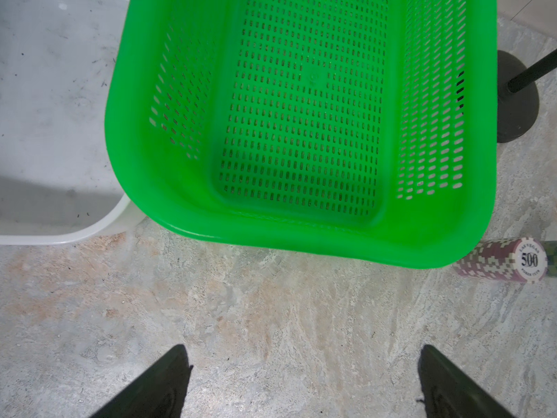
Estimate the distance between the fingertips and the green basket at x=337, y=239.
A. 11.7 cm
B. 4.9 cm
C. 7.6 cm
C
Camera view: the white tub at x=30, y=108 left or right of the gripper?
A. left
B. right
A
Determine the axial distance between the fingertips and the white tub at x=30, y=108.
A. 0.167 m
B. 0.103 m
A
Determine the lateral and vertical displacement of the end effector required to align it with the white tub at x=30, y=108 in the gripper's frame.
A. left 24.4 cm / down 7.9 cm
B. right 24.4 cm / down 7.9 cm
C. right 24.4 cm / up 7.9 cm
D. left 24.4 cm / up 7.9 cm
D
